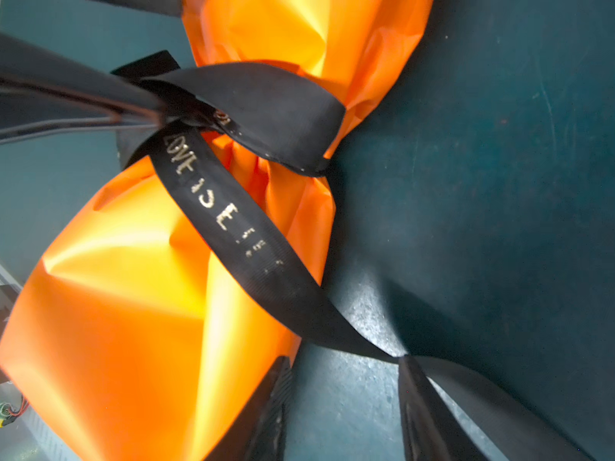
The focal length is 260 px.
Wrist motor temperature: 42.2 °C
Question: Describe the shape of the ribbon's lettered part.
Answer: a long, flat strip

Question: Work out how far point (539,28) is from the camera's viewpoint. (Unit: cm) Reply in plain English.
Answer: Around 10.5 cm.

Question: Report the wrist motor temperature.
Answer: 42.2 °C

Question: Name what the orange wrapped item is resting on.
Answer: a dark teal surface

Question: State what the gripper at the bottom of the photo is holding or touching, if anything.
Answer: the black ribbon, between its fingers

